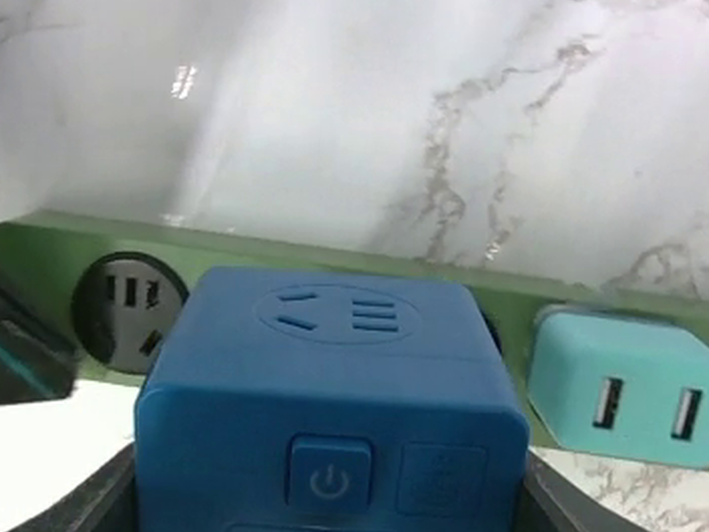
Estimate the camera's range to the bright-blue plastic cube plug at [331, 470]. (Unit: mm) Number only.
113
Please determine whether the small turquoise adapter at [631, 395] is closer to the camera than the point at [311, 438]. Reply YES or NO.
NO
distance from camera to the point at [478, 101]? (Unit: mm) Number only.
243
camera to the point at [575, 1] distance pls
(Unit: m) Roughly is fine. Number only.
0.24
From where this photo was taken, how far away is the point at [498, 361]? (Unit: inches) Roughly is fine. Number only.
5
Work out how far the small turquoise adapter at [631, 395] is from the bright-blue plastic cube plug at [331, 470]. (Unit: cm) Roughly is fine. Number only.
9
